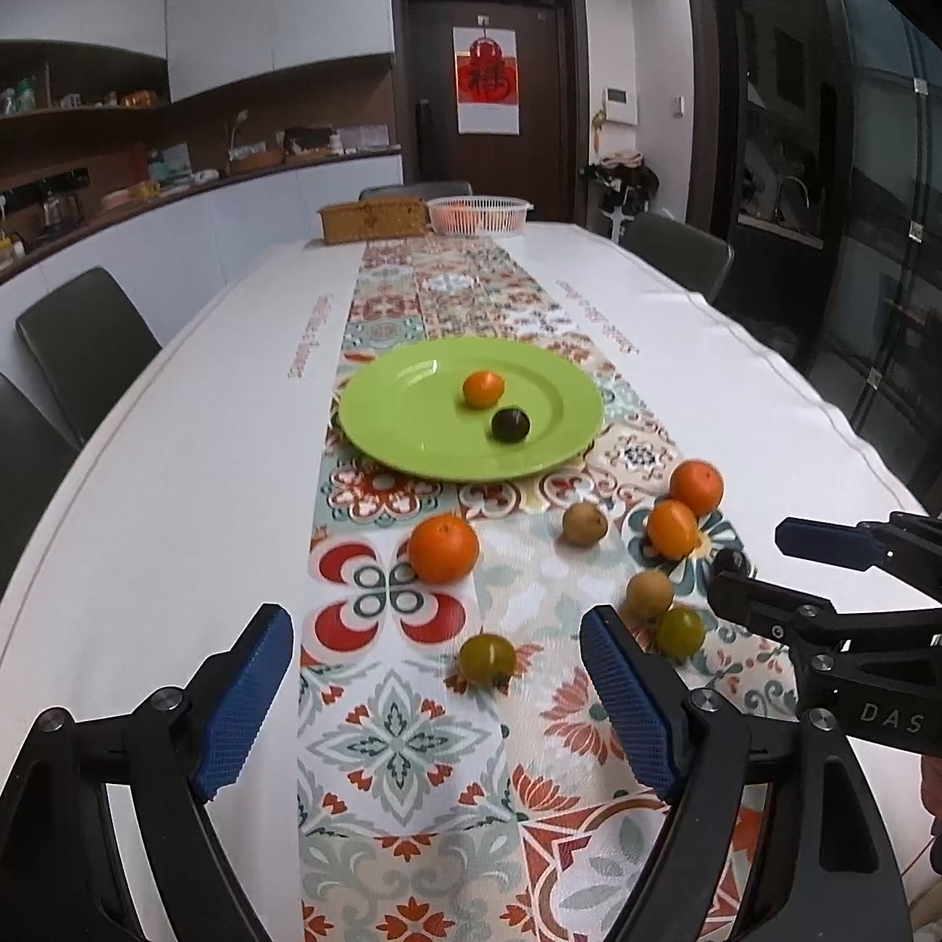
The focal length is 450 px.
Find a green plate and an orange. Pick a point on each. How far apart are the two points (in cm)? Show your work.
Green plate: pixel (406, 414), depth: about 37.3 cm
Orange: pixel (443, 544), depth: about 23.8 cm
Difference across the image: about 9.8 cm
Depth difference = 37.3 - 23.8 = 13.5 cm
Total distance = sqrt(difference across the image^2 + depth difference^2) = sqrt(9.8^2 + 13.5^2) = 16.7 cm
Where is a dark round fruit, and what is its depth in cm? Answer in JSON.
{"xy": [511, 423], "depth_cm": 32.7}
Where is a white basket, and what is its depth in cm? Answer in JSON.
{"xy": [455, 214], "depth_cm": 90.4}
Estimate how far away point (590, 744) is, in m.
0.180
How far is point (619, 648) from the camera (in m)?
0.088
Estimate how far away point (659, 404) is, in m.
0.384
